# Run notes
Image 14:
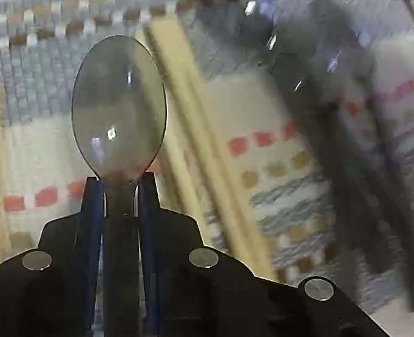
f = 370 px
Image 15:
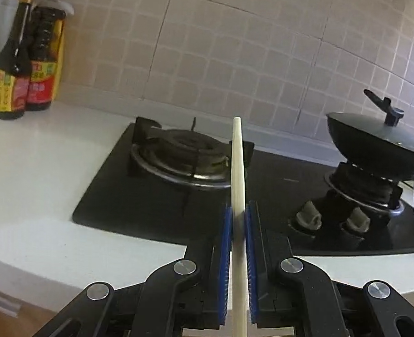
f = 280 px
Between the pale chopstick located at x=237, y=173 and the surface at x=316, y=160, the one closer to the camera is the pale chopstick located at x=237, y=173.
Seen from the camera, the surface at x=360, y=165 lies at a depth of 53cm.
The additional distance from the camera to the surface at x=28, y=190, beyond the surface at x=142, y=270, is 5cm.
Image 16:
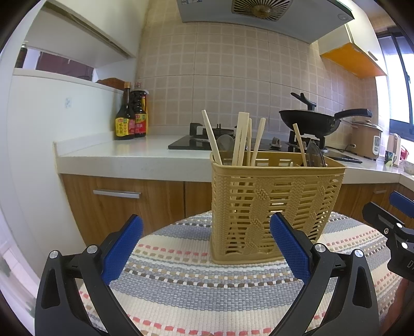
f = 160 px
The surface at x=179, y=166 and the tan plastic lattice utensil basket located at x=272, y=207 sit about 20cm from each other.
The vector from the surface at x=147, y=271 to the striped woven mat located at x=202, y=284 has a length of 8cm.
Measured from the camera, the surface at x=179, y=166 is 31cm away.
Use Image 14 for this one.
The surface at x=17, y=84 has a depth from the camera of 13cm.
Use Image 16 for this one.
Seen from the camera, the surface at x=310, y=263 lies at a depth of 5cm.
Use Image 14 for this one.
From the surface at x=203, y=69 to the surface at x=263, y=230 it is 7cm.
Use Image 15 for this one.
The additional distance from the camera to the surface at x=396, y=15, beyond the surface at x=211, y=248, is 57cm.
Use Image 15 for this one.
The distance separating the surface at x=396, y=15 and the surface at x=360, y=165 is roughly 61cm.
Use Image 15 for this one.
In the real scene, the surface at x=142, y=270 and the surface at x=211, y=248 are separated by 18cm, point to point.
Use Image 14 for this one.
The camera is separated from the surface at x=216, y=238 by 14cm.
